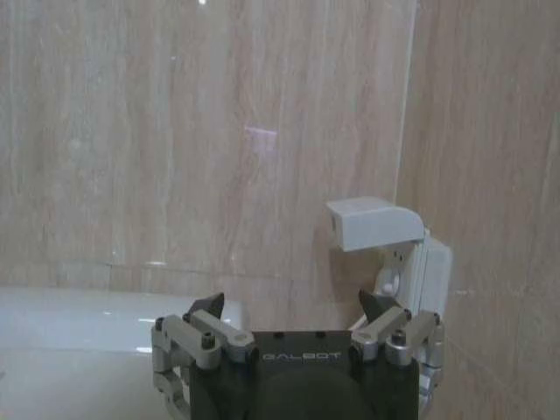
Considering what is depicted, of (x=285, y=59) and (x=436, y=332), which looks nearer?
(x=436, y=332)

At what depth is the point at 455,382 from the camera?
1.247ft

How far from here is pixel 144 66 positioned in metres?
0.418

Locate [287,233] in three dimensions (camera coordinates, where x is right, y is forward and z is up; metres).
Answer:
(0.006, 0.450, -0.018)

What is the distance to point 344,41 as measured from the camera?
17.94 inches

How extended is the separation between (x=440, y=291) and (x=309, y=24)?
355 mm

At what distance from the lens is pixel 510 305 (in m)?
0.308

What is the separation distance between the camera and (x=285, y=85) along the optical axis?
445mm

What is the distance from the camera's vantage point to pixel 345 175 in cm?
45.9

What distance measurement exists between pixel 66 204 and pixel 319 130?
1.284 ft

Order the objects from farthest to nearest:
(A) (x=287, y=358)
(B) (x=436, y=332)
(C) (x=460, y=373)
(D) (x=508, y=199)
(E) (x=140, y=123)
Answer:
(E) (x=140, y=123)
(C) (x=460, y=373)
(D) (x=508, y=199)
(B) (x=436, y=332)
(A) (x=287, y=358)

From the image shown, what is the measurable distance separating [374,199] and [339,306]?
0.507 feet

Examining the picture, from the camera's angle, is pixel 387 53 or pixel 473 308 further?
pixel 387 53

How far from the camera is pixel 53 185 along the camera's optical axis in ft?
1.342

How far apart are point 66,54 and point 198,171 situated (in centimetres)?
22.4

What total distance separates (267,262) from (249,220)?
2.30 inches

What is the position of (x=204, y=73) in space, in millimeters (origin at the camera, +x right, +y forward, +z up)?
(-121, 430, 166)

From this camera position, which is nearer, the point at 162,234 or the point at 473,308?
the point at 473,308

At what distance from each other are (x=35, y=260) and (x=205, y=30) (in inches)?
14.44

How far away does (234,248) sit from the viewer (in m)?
0.444

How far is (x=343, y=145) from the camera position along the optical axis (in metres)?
0.458

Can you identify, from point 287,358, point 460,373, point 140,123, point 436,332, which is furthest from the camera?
point 140,123

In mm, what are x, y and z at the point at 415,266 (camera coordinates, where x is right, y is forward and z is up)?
(174, 371, -48)
